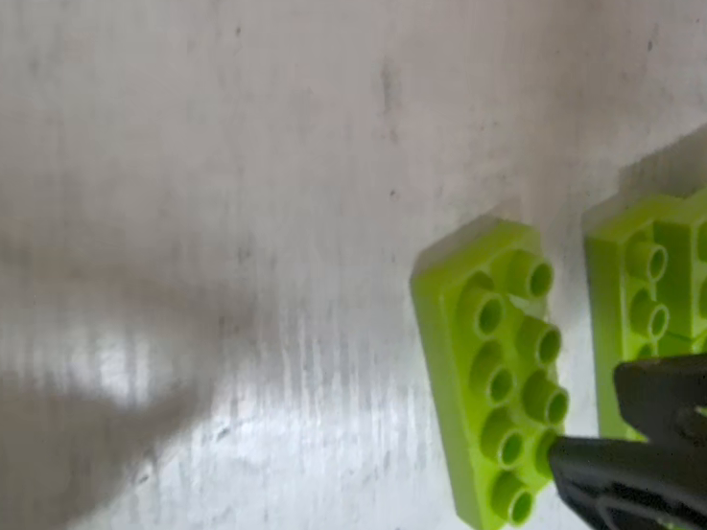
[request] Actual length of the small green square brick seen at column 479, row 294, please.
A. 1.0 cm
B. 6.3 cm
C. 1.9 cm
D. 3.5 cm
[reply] B.
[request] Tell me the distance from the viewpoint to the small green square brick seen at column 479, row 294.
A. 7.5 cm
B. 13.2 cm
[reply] B.
